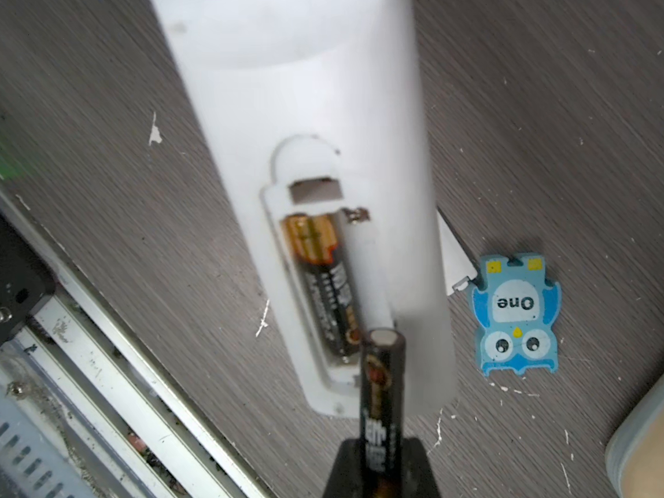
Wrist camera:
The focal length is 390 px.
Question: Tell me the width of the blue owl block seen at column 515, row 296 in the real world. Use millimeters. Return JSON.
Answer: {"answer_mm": 51}

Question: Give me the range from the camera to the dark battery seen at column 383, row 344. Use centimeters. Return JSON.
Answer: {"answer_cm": 8.4}

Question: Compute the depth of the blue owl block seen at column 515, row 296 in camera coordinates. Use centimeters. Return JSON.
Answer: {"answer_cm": 24.0}

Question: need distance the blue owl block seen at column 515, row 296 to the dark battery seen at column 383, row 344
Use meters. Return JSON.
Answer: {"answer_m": 0.176}

